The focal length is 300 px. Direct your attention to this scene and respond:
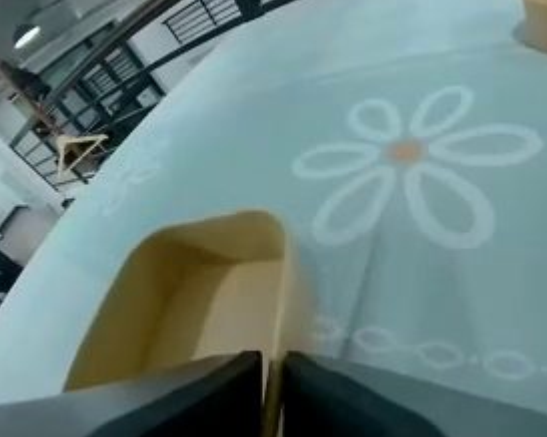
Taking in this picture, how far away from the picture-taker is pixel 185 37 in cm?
708.8

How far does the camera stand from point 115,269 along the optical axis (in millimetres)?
261

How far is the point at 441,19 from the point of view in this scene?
280 millimetres

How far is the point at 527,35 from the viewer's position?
0.184 metres

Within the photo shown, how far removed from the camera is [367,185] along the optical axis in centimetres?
18.4

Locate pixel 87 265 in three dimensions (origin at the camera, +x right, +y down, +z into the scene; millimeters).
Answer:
(-199, 52, 294)

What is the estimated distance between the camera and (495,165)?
0.480 feet

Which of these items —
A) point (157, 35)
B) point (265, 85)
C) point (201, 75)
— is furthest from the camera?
point (157, 35)

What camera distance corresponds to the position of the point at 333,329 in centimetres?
13.7

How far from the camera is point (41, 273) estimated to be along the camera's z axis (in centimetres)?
35.0

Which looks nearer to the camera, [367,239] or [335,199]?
[367,239]

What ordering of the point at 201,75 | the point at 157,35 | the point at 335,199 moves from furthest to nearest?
1. the point at 157,35
2. the point at 201,75
3. the point at 335,199

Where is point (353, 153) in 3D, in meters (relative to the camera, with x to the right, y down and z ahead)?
(0.057, -0.046, 0.208)

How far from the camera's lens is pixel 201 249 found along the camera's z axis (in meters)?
0.172

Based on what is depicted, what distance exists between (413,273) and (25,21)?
21.497ft

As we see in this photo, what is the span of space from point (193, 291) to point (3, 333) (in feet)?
1.131

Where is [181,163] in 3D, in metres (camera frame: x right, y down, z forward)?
(-0.106, -0.063, 0.334)

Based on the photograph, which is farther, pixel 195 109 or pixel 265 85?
pixel 195 109

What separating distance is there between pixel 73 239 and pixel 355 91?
15.19 inches

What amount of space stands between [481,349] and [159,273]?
0.552 ft

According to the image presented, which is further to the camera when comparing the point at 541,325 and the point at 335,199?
the point at 335,199

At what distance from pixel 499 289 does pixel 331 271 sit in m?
0.081

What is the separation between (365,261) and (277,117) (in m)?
0.197
